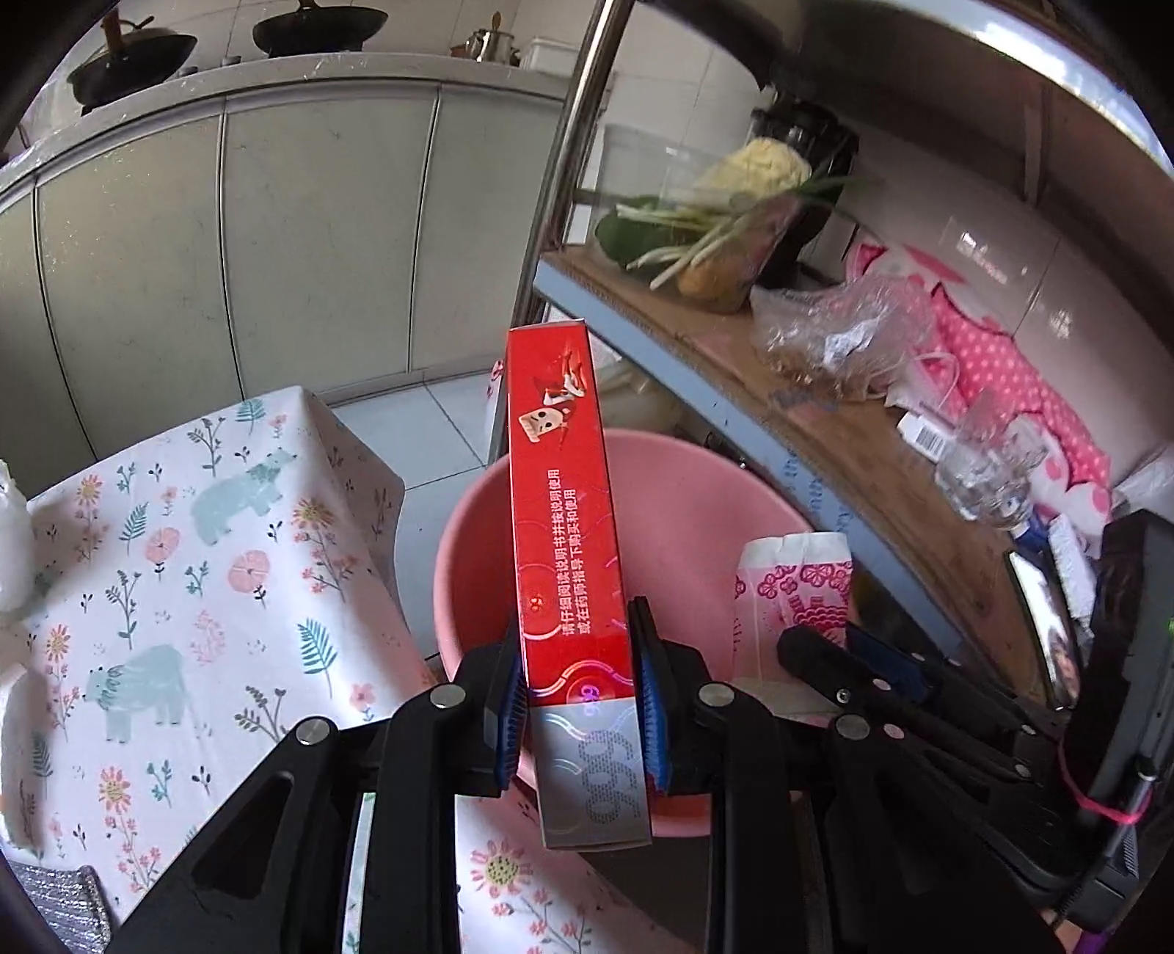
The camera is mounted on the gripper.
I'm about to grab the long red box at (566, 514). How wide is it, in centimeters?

2.4 centimeters

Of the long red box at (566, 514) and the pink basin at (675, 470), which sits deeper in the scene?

The pink basin

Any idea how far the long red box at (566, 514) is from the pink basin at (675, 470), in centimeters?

19.2 centimeters

